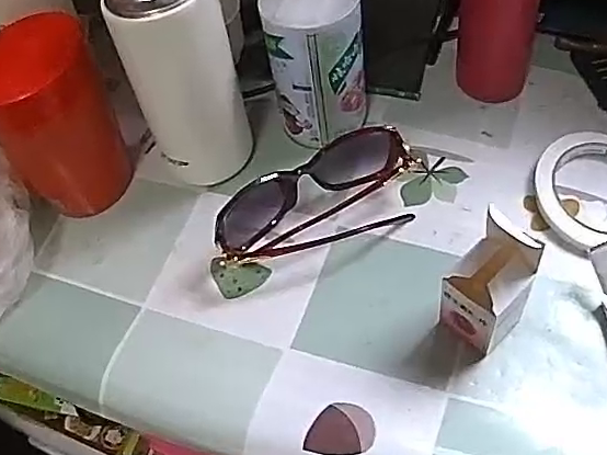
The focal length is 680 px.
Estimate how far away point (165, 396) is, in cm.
40.2
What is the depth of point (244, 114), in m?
0.46
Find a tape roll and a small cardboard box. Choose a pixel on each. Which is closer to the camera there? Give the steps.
Tape roll: pixel (581, 144), depth ≈ 48.4 cm
Small cardboard box: pixel (489, 287), depth ≈ 36.1 cm
Comparison: 36.1 < 48.4
Closer: small cardboard box
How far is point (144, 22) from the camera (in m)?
0.34
